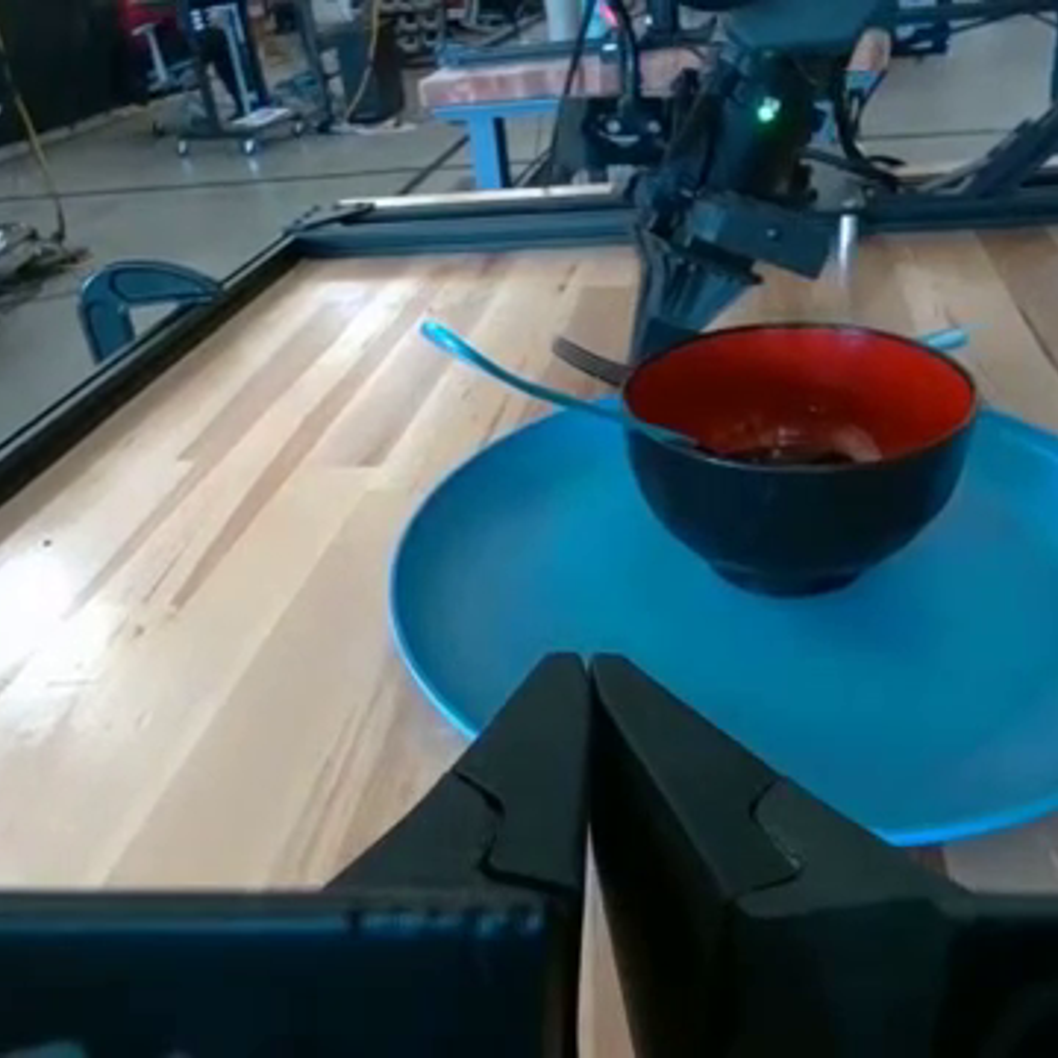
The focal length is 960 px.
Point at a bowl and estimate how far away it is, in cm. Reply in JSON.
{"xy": [836, 395], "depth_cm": 33.8}
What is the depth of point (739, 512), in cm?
27.2
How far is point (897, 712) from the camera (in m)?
0.264
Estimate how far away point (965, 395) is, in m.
0.285
